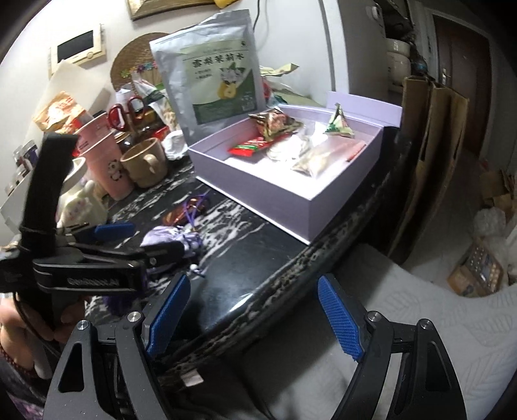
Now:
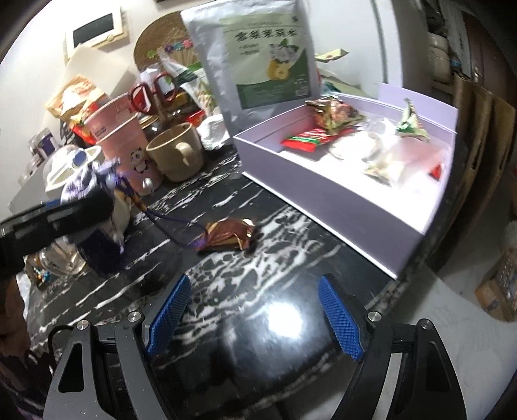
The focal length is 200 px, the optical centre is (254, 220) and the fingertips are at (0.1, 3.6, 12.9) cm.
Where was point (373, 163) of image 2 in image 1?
[299, 160]
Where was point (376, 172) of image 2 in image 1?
[301, 167]
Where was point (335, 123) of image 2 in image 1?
[271, 131]
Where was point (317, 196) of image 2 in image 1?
[251, 191]
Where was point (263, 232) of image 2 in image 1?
[207, 219]
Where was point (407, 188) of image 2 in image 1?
[324, 176]
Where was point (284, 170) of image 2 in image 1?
[226, 173]
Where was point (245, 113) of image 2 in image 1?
[200, 128]
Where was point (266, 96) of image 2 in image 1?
[217, 112]
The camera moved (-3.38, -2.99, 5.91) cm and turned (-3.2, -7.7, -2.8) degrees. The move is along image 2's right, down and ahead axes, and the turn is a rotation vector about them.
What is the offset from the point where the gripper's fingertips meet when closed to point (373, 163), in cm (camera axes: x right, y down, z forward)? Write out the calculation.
Match in image 1: (299, 160)
Lens distortion: too large to triangulate
Estimated depth: about 20.0 cm
Right of the camera: about 14.1 cm
Down from the camera: about -6.8 cm
Offset = (right, down, depth) - fingertips = (14.1, -6.8, 20.0) - (0.1, 3.6, 12.9) = (14.0, -10.4, 7.1) cm
Between the fingers? no
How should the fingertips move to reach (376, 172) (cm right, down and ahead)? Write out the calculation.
Match in image 1: (301, 167)
Lens distortion: too large to triangulate
Estimated depth: about 19.0 cm
Right of the camera: about 13.8 cm
Down from the camera: about -5.4 cm
Offset = (right, down, depth) - fingertips = (13.8, -5.4, 19.0) - (0.1, 3.6, 12.9) = (13.7, -9.0, 6.1) cm
Between the fingers? no
